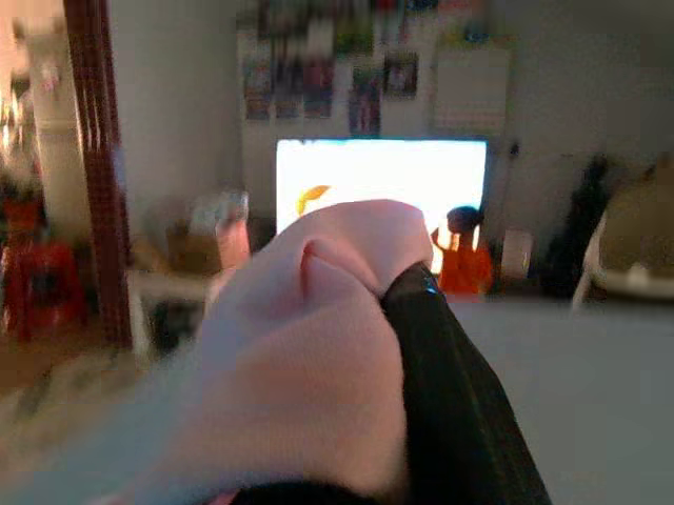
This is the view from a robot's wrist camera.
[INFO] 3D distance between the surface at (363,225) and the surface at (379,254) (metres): 0.009
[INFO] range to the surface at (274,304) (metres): 0.079
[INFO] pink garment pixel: (316,348)
